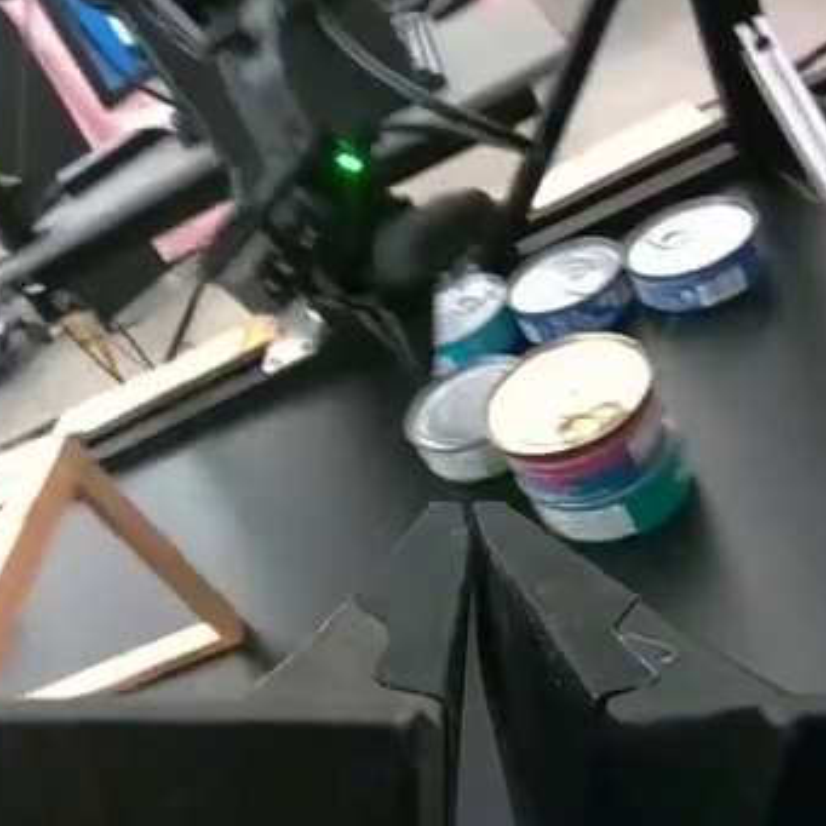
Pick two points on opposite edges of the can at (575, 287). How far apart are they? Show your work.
Actual span ≈ 8.2 cm
Edges: (509, 304), (626, 275)
Apparent span = √((626 - 509)² + (304 - 275)²) = 121 px
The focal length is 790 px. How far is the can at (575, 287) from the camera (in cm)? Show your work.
Depth = focal length · actual span / apparent span = 790 · 8.2 / 121 = 53.5 cm
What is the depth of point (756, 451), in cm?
39.5
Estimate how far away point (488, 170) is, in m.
0.892
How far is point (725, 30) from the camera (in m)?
0.547
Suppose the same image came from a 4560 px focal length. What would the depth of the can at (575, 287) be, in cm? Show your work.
Depth = focal length · actual span / apparent span = 4560 · 8.2 / 121 = 309.0 cm
